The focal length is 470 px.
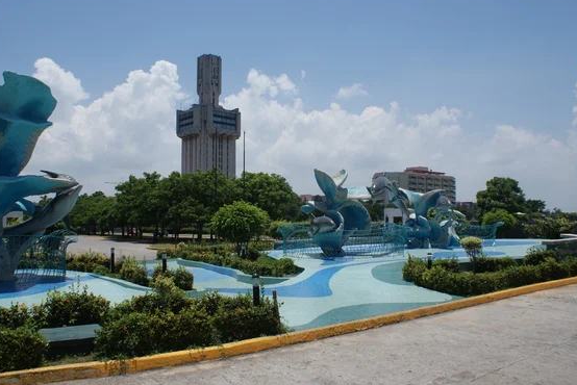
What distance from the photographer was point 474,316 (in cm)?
1017

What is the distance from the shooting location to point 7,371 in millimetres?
6035

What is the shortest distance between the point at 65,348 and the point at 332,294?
7.58 meters

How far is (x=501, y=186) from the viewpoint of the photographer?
56.6 m

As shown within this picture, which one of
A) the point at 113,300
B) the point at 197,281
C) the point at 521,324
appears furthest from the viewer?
the point at 197,281

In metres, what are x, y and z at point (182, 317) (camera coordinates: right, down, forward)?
(-1.68, 2.00, 7.38)

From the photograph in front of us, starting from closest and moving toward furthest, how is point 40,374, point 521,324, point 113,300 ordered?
point 40,374, point 521,324, point 113,300

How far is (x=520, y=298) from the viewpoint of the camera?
12.4 metres

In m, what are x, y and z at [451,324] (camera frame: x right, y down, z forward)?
(3.30, 2.67, 9.49)

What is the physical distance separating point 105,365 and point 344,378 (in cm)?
331

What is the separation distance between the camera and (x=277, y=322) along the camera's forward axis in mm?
8305

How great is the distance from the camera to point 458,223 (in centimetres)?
3131

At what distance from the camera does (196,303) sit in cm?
837

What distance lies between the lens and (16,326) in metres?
7.29

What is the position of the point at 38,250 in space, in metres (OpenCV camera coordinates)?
(-7.68, 1.77, 14.18)

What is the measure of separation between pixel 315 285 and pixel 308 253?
844 cm

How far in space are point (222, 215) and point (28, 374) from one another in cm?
1699

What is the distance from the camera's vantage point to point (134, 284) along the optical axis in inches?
583

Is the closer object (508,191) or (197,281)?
(197,281)

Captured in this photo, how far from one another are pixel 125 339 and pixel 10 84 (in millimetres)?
9625

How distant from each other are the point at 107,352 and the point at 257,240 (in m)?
22.0

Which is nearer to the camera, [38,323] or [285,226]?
[38,323]

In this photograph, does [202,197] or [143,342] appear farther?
[202,197]
